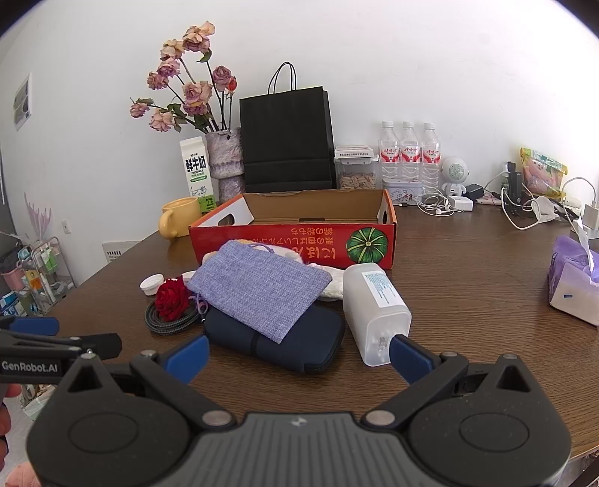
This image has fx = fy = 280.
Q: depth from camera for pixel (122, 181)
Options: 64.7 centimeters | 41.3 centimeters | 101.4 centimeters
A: 101.4 centimeters
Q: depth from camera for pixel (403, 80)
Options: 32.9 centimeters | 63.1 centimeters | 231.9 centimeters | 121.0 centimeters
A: 63.1 centimeters
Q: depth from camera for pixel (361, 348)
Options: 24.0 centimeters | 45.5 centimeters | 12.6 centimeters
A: 24.0 centimeters
